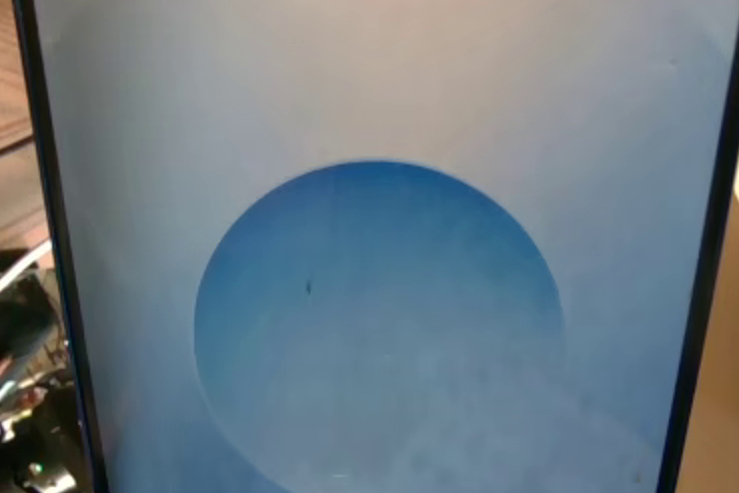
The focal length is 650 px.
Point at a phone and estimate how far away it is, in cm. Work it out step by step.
Position in the image: (391, 167)
Endpoints: (69, 330), (703, 330)
Span in the image = 703 - 69 = 634 px
Actual span ≈ 7.5 cm
Distance from the camera = focal length · actual span / span in the image = 650 · 7.5 / 634 = 7.7 cm
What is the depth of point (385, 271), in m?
0.074
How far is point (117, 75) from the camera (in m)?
0.068
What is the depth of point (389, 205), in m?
0.072
